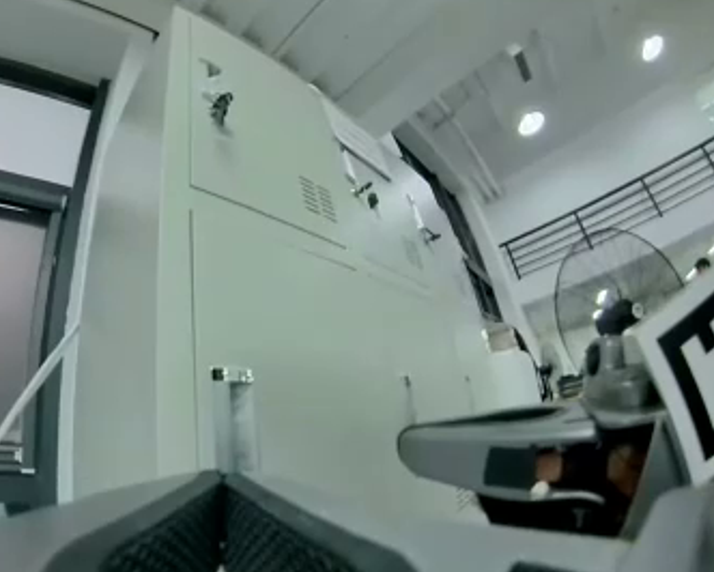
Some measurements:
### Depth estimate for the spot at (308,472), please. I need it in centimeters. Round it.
26

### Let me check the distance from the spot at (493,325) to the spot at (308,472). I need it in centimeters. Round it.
256

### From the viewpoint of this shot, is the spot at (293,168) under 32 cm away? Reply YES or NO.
NO

